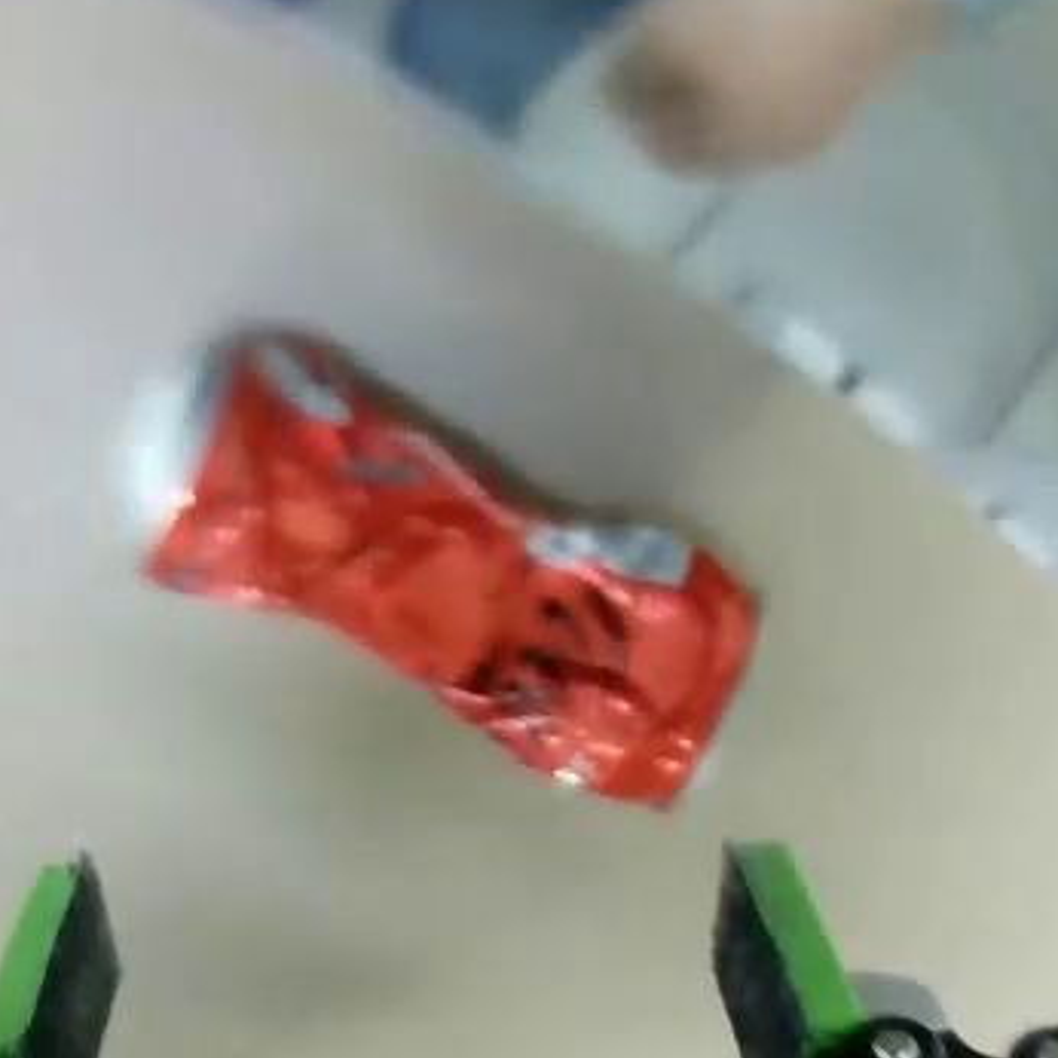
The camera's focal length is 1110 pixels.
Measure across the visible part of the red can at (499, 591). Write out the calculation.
Actual size ≈ 13.6 cm
Opposite edges: (154, 418), (728, 706)
Apparent size = √((728 − 154)² + (706 − 418)²) = 642 px
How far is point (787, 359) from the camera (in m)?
0.237
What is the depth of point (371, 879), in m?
0.259
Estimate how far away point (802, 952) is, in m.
0.104
